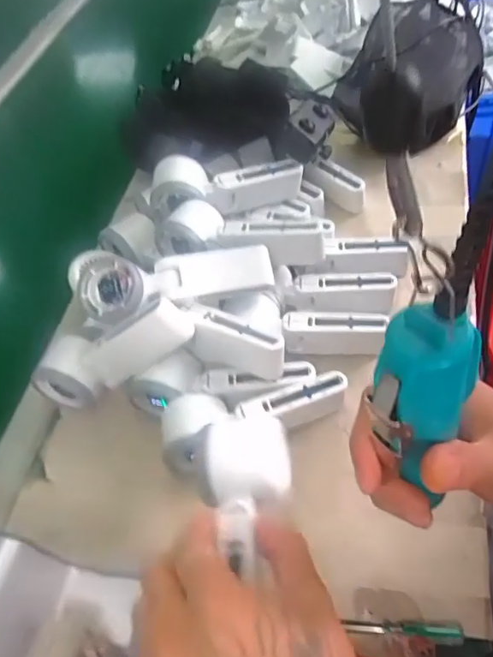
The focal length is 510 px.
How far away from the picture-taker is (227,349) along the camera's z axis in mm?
464

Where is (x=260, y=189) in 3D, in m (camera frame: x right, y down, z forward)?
(0.018, -0.146, 0.567)

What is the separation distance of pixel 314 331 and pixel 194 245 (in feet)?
0.469

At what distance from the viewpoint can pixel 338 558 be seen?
1.273 ft

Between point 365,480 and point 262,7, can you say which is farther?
point 262,7

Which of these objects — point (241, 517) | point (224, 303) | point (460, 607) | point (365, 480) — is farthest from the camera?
point (224, 303)

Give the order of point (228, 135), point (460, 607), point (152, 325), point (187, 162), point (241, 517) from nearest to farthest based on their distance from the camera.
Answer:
point (241, 517), point (460, 607), point (152, 325), point (187, 162), point (228, 135)

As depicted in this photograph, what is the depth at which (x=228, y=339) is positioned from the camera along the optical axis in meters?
0.457

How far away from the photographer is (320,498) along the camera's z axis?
0.425 meters

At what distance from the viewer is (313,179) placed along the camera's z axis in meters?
0.609

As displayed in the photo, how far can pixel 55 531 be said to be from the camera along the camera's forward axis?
1.490 ft

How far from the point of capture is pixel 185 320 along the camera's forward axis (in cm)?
44.9

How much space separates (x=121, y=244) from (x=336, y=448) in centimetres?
31.6

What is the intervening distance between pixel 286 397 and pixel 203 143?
1.748ft

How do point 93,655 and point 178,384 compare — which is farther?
point 178,384

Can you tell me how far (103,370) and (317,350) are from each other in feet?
0.650

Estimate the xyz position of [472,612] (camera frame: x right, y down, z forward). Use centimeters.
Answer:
(16.5, 21.0, 34.2)

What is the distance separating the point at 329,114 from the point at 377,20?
24.4 cm

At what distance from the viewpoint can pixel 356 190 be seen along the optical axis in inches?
23.47

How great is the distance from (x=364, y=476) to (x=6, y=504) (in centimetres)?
36.2

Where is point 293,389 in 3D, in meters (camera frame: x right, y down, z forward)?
(0.042, 0.055, 0.443)

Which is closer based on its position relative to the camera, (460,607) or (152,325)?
(460,607)

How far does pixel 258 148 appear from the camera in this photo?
2.109 feet
